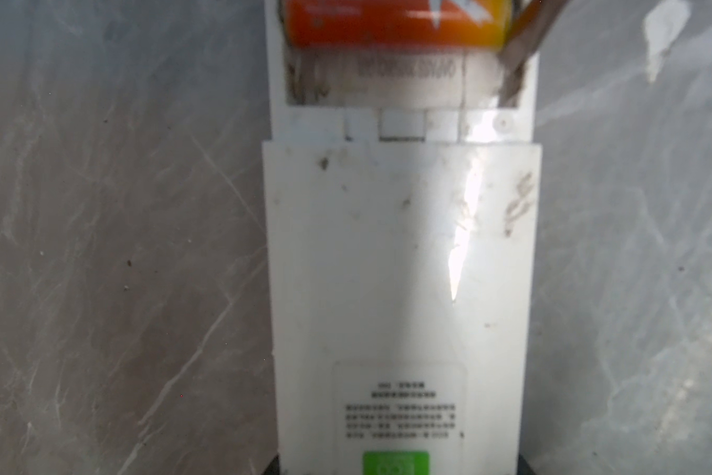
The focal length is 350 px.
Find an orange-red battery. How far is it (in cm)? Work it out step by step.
Position in the image: (338, 10)
Endpoints: (281, 10), (512, 14)
Size in the image = √((512 − 281)² + (14 − 10)²) = 231 px
Actual size ≈ 4.3 cm
Distance from the camera = focal length × actual size ÷ size in the image = 350 × 4.3 ÷ 231 = 6.5 cm
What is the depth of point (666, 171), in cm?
7.4
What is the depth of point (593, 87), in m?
0.075
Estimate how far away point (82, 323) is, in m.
0.154
